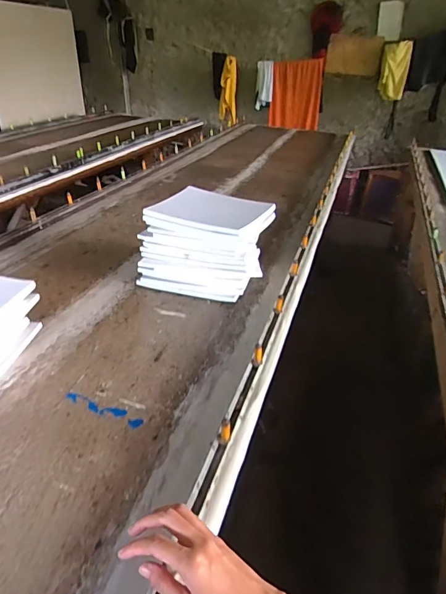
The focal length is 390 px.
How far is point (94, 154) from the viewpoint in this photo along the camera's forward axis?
2.16 m

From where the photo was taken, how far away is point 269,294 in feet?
3.36

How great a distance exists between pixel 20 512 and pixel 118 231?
939 millimetres

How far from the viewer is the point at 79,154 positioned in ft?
6.78

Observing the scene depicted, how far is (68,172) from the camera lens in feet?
6.22

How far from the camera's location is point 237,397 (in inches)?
27.24

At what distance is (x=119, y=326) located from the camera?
0.90 metres

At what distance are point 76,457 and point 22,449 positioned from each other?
0.09 metres

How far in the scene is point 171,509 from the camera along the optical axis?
1.284ft

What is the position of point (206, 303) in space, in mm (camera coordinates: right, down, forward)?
(-43, 16, 1000)

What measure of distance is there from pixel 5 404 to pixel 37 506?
21.8 centimetres

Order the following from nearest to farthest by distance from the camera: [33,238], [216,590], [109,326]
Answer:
1. [216,590]
2. [109,326]
3. [33,238]

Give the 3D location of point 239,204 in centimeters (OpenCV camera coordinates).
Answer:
(4.3, -24.3, 103.9)

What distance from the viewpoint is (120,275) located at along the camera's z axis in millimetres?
1097

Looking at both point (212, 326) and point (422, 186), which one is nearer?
point (212, 326)

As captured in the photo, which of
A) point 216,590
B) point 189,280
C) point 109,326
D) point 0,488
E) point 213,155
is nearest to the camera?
point 216,590

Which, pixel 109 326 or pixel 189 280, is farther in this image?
pixel 189 280

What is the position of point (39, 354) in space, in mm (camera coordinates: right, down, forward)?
(-381, 118, 818)

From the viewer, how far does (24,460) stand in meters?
0.61

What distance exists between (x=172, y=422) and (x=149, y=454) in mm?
71

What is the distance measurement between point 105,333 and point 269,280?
458 millimetres

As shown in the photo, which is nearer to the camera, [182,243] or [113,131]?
[182,243]

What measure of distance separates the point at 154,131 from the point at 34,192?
116.9cm
